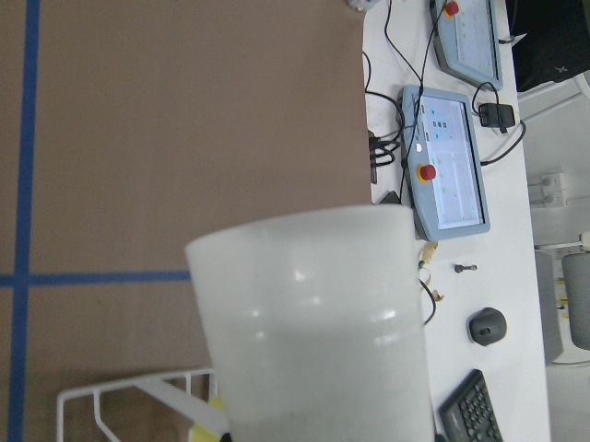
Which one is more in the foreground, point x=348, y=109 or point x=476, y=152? point x=348, y=109
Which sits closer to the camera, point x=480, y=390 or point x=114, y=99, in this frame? point x=114, y=99
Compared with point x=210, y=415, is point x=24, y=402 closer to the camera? nope
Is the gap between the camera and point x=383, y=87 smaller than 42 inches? yep
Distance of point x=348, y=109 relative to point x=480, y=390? 24.4 inches
